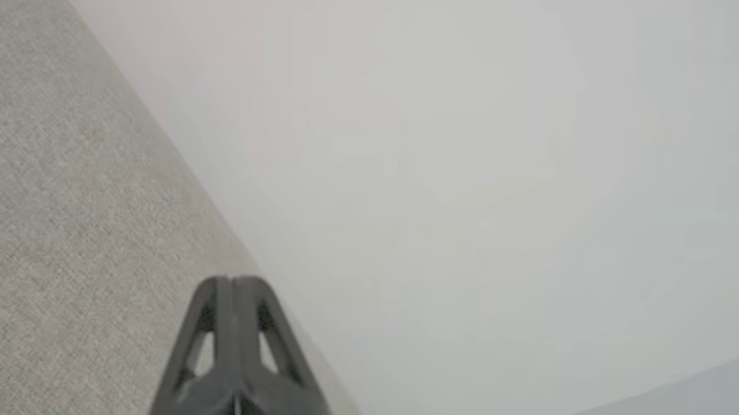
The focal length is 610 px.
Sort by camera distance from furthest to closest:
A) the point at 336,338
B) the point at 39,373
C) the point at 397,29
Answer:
the point at 336,338
the point at 397,29
the point at 39,373

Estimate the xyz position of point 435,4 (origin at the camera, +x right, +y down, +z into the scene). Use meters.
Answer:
(0.055, -0.183, 0.570)

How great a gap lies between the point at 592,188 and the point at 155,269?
0.500 meters

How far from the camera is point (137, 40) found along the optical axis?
1.850 feet

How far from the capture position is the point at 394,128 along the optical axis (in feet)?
2.090

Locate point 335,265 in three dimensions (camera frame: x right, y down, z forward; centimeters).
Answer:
(-4.3, 6.6, 73.0)

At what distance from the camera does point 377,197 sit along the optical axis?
2.239ft

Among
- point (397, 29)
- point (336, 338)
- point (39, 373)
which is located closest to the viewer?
point (39, 373)

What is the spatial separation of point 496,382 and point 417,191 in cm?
31.6

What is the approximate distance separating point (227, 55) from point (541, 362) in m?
0.543

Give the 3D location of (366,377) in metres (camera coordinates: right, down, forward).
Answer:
(-0.008, 0.222, 0.831)

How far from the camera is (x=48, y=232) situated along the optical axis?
24.9cm

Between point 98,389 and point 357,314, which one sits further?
point 357,314

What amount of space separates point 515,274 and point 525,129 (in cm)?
18.4

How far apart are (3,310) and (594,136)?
574 millimetres

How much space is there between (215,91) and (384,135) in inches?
7.00

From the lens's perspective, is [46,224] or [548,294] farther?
[548,294]

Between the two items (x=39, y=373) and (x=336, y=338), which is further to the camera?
(x=336, y=338)

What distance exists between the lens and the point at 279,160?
0.650 m

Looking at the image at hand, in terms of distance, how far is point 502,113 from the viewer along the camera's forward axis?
63.3cm

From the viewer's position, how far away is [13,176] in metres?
0.242

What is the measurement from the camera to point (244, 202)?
0.674 metres

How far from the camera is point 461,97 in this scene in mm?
621
